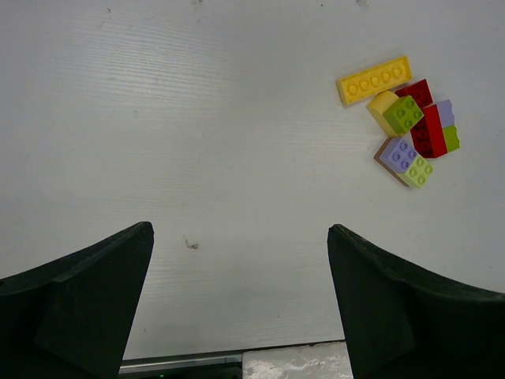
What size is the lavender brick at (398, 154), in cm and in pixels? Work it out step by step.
Real size ≈ 3.4 cm
Opposite edges: (389, 167), (407, 143)
Size in pixels = √((407 - 389)² + (167 - 143)²) = 30 px
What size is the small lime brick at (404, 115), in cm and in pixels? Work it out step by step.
Real size ≈ 3.5 cm
Opposite edges: (393, 103), (414, 125)
Size in pixels = √((414 - 393)² + (125 - 103)²) = 30 px
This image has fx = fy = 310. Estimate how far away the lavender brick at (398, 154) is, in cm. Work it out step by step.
Distance = focal length × real size / size in pixels = 310 × 3.4 / 30 = 35.1 cm
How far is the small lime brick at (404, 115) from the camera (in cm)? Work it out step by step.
Distance = focal length × real size / size in pixels = 310 × 3.5 / 30 = 36.2 cm
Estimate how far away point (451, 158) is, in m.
0.417
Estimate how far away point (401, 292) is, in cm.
7.7
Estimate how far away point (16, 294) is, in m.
0.064
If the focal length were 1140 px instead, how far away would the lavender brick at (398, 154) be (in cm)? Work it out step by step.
Distance = focal length × real size / size in pixels = 1140 × 3.4 / 30 = 129.2 cm
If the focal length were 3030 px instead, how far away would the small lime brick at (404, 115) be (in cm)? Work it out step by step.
Distance = focal length × real size / size in pixels = 3030 × 3.5 / 30 = 353.5 cm
